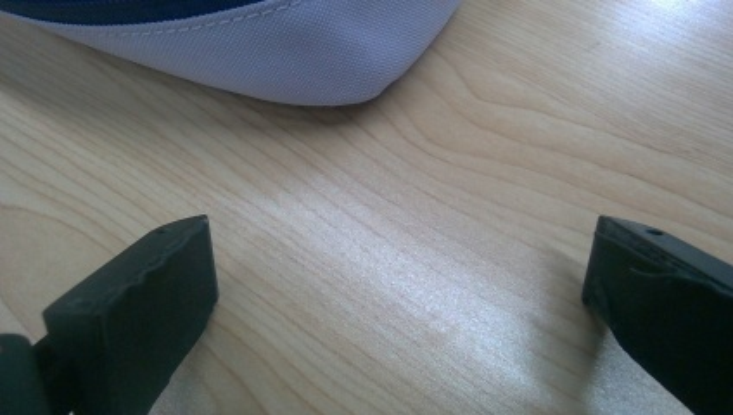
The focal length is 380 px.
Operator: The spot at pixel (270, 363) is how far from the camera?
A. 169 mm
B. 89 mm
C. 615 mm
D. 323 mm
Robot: B. 89 mm
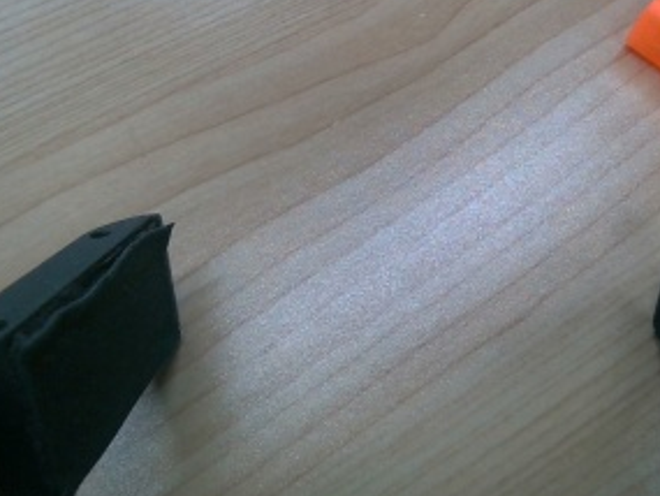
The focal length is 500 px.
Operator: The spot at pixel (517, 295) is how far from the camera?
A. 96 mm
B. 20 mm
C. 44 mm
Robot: A. 96 mm
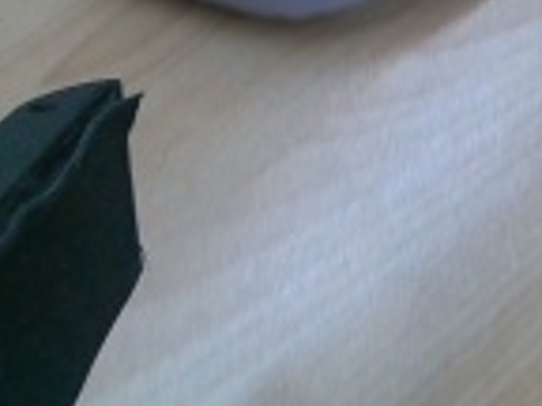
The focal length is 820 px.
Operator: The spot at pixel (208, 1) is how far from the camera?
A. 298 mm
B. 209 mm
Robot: B. 209 mm
